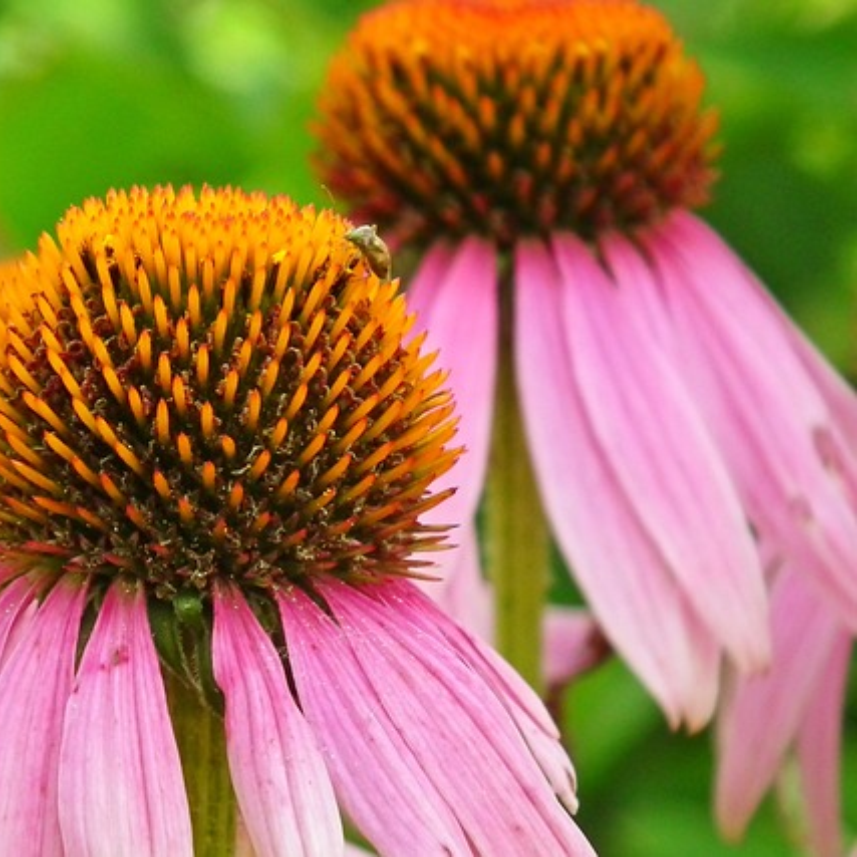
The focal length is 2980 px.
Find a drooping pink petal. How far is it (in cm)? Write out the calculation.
Pixel: (603, 512)
Opposite edges: (518, 251), (691, 725)
Apparent span = sqrt((691 - 518)**2 + (725 - 251)**2) = 505 px
Real span ~ 3.8 cm
Distance from the camera = focal length * real span / apparent span = 2980 * 3.8 / 505 = 22.4 cm
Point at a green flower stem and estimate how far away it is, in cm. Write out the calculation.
Pixel: (516, 520)
Opposite edges: (504, 288), (536, 689)
Apparent span = sqrt((536 - 504)**2 + (689 - 288)**2) = 402 px
Real span ~ 3.2 cm
Distance from the camera = focal length * real span / apparent span = 2980 * 3.2 / 402 = 23.7 cm
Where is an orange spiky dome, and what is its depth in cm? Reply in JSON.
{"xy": [201, 402], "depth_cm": 19.0}
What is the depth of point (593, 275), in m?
0.243
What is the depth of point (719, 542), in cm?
22.4
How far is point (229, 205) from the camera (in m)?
0.193
